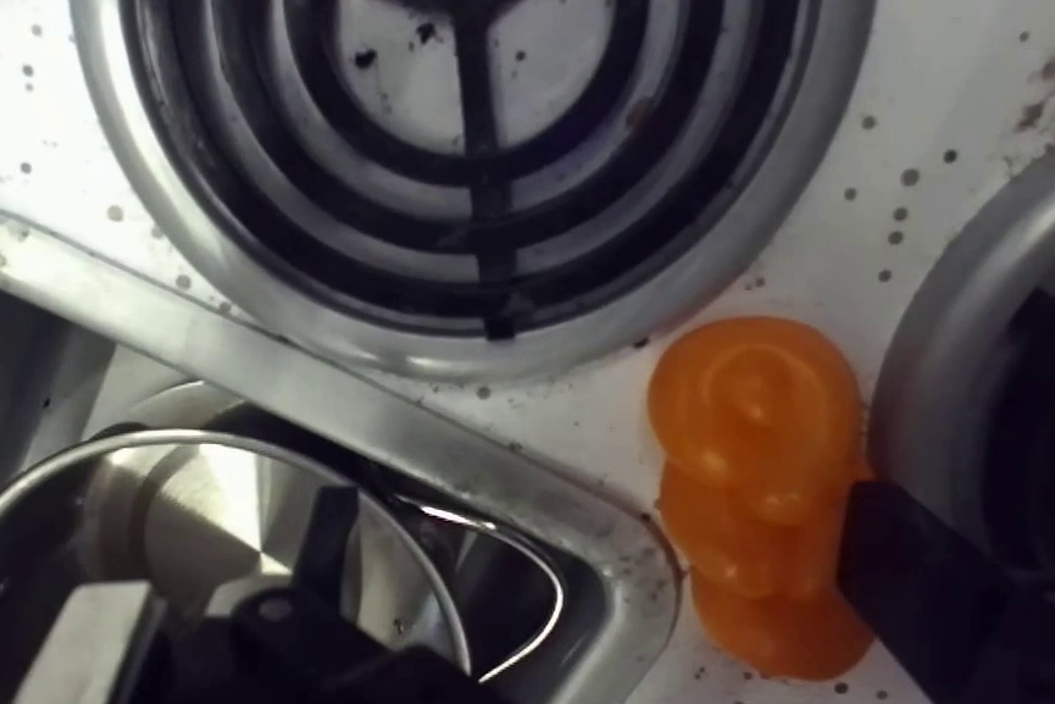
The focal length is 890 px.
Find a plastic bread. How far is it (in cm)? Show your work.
Pixel: (751, 491)
Endpoints: (748, 317), (772, 677)
Span in the image = sqrt((772 - 748)^2 + (677 - 317)^2) = 361 px
Physical span ≈ 7.0 cm
Depth = focal length * physical span / span in the image = 890 * 7.0 / 361 = 17.3 cm
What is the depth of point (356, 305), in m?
0.165
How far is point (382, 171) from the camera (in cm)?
15.8
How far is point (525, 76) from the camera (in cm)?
15.1
